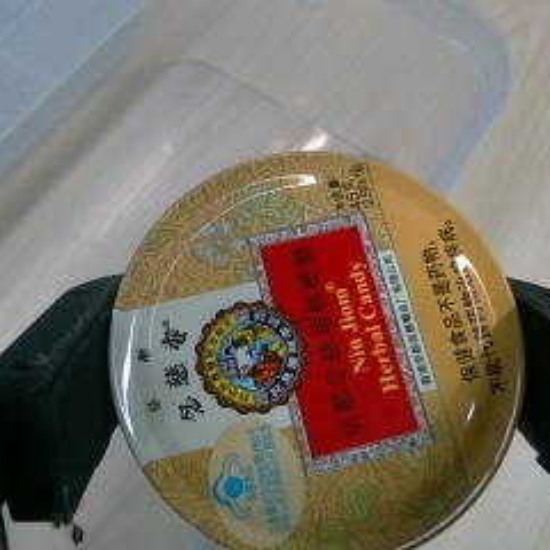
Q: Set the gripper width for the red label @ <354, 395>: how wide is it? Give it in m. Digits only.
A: 0.014
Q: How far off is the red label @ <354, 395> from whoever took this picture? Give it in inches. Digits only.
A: 3.1
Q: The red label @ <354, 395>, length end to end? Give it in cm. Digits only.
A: 3.4
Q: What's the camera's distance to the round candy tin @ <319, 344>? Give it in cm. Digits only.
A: 8.0
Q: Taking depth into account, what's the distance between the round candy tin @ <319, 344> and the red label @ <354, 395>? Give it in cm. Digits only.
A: 1.0
